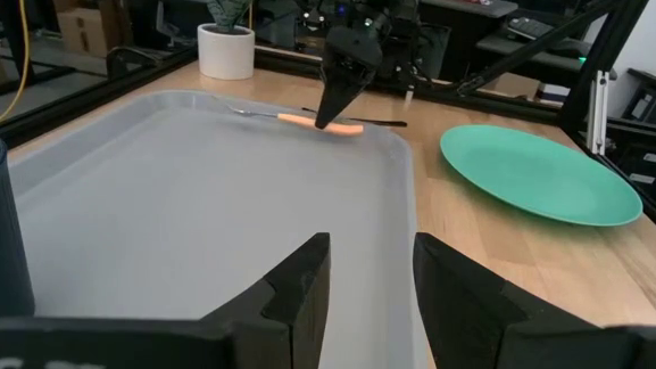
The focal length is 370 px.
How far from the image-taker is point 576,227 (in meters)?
0.427

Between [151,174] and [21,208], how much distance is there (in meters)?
0.106

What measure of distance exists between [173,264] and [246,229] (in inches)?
2.71

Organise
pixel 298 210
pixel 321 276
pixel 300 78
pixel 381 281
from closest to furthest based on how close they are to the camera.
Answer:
1. pixel 321 276
2. pixel 381 281
3. pixel 298 210
4. pixel 300 78

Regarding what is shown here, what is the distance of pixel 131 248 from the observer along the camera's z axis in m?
0.285

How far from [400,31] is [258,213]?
45.3 cm

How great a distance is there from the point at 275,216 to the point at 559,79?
3.634 ft

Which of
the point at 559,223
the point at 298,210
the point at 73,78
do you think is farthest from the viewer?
the point at 73,78

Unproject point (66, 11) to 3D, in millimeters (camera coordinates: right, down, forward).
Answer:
(-1872, -1234, 2660)

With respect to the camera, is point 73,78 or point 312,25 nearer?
point 312,25

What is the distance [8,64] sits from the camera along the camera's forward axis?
8.048 ft

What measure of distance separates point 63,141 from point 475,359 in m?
0.401

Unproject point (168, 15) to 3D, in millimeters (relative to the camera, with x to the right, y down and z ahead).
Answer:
(-915, -972, 2129)

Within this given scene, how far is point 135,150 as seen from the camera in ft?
1.334

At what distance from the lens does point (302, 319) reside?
0.069 m

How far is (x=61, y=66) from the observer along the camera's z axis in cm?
265.9

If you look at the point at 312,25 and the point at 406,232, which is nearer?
the point at 406,232

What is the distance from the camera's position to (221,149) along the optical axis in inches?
17.41

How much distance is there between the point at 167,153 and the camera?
414 millimetres

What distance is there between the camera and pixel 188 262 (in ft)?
0.927

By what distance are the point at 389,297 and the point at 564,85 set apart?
111.8 centimetres

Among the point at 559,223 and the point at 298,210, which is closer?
the point at 298,210

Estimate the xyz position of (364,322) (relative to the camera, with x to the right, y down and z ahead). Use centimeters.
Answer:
(2.6, 9.8, 26.0)
